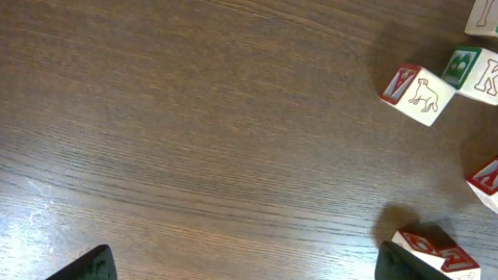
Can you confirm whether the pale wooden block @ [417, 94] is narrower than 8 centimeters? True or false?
True.
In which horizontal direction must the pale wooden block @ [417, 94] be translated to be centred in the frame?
Left.
